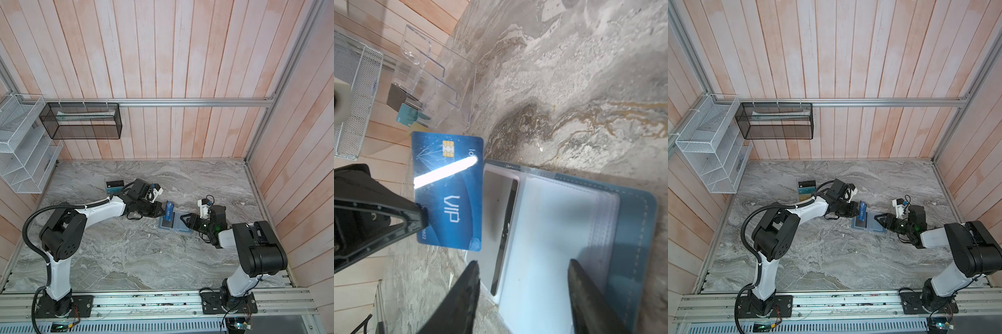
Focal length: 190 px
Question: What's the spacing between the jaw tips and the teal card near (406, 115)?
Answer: The straight-line distance between the gripper tips and the teal card near (406, 115) is 36.7 cm.

